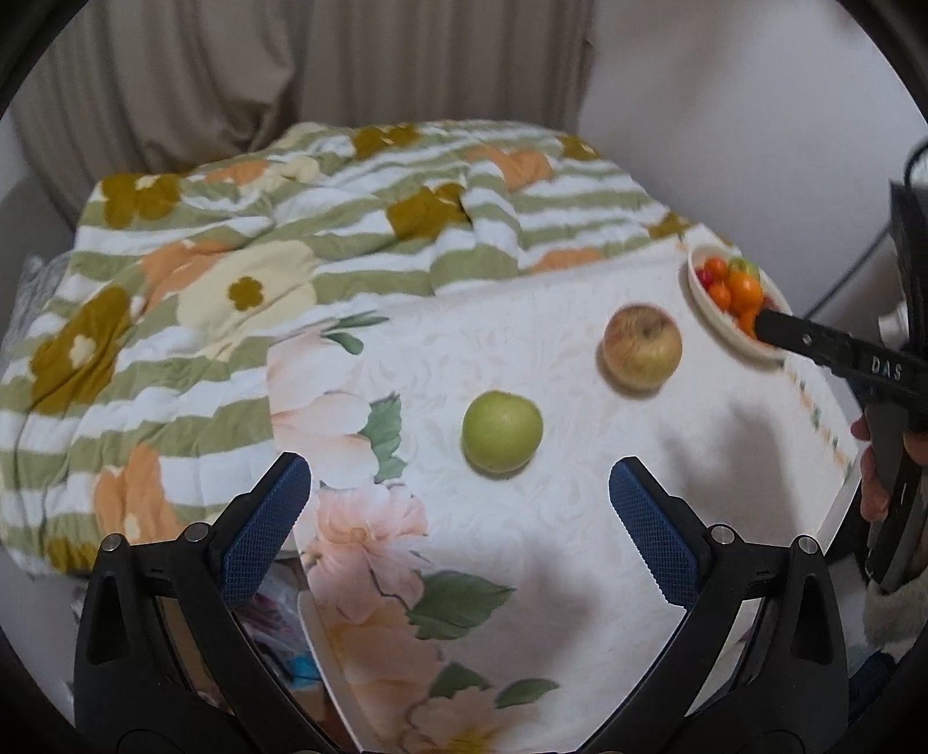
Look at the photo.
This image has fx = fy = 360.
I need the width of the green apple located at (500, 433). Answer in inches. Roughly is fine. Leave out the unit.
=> 2
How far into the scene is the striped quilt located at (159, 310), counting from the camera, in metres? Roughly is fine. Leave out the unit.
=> 0.48
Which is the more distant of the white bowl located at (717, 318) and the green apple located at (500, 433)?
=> white bowl
